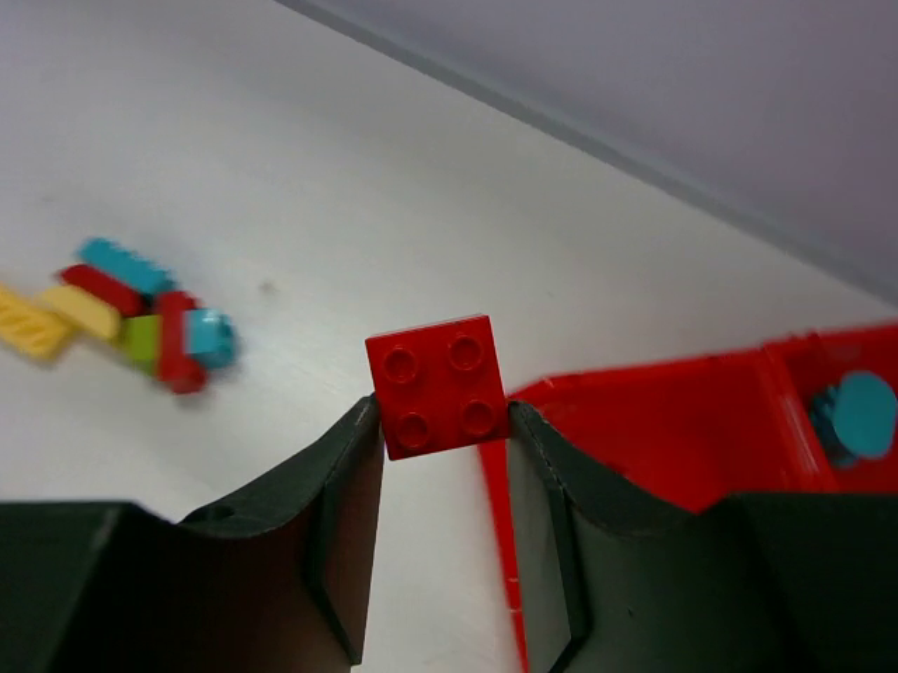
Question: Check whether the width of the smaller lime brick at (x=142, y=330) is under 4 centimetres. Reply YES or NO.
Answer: YES

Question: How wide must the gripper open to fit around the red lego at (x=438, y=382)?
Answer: about 3.0 centimetres

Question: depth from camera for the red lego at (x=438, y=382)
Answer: about 13.5 centimetres

